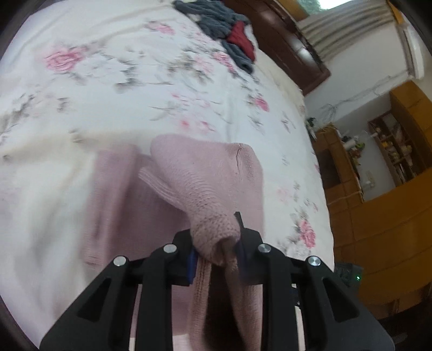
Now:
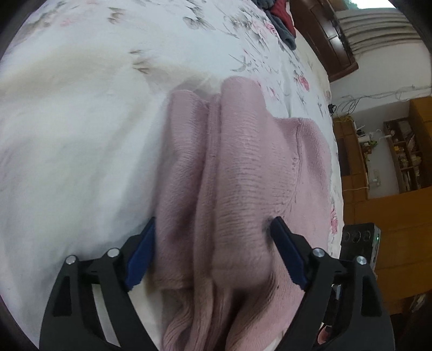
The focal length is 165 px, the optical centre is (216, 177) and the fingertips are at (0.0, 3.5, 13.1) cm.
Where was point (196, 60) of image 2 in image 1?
[116, 123]
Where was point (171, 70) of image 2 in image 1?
[97, 137]
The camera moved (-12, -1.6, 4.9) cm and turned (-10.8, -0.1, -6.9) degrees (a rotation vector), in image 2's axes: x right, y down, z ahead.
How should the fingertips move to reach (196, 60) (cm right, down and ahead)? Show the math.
Match in image 1: (116, 123)
Lens distortion: too large to triangulate
Depth ~ 14.2 cm
Right of the camera ~ -2.2 cm
Down from the camera ~ -12.4 cm
From the fingertips = (right, down, depth) - fingertips = (-2.2, -12.4, 14.2) - (0.0, 3.5, 13.1) = (-2.2, -15.9, 1.1) cm
Between the fingers? no
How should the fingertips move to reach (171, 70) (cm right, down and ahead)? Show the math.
Match in image 1: (97, 137)
Lens distortion: too large to triangulate
Depth ~ 11.7 cm
Right of the camera ~ -3.9 cm
Down from the camera ~ -9.2 cm
From the fingertips = (right, down, depth) - fingertips = (-3.9, -9.2, 11.7) - (0.0, 3.5, 13.1) = (-3.9, -12.7, -1.4) cm
Between the fingers? no
